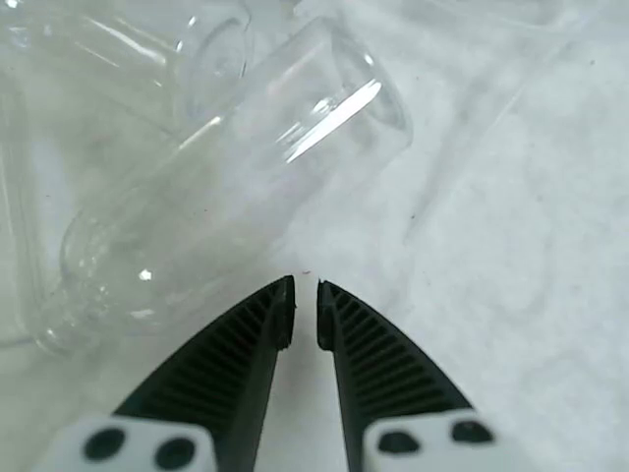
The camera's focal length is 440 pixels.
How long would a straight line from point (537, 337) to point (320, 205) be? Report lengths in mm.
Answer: 91 millimetres or so.
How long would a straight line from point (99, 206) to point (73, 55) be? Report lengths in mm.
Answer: 59 millimetres or so.
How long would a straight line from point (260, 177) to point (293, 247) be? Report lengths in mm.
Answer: 28 millimetres or so.
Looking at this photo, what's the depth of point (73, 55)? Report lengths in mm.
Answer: Maybe 168 millimetres.
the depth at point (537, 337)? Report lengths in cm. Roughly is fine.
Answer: Around 16 centimetres.
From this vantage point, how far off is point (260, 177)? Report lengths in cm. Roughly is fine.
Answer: 16 centimetres.
